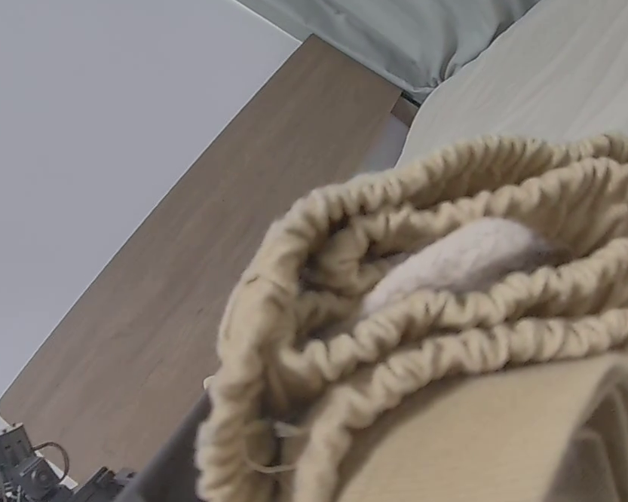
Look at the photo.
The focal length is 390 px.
Distance of point column 128, row 314 from the lens?
A: 1.751 m
B: 3.405 m
C: 0.901 m
C
What's the straight distance from point column 242, row 171 over to point column 84, row 70?
A: 1.003 m
B: 0.617 m
B
What's the distance from my viewpoint to point column 170, row 22?
A: 4.759 m
B: 1.146 m
C: 0.562 m
D: 2.336 m
B
What's the z-distance of point column 279, row 113 from the camera?
A: 0.347 m
B: 1.149 m
C: 0.190 m
D: 0.631 m
B
